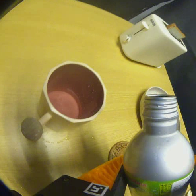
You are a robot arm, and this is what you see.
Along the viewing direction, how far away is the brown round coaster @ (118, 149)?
Somewhere near 24.9 centimeters.

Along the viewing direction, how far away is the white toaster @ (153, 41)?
Somewhere near 32.3 centimeters.

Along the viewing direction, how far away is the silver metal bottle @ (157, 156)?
Somewhere near 7.5 centimeters.

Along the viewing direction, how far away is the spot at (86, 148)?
Somewhere near 22.6 centimeters.

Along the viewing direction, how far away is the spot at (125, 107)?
Somewhere near 32.4 centimeters.

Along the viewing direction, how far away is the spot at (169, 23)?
Somewhere near 64.3 centimeters.

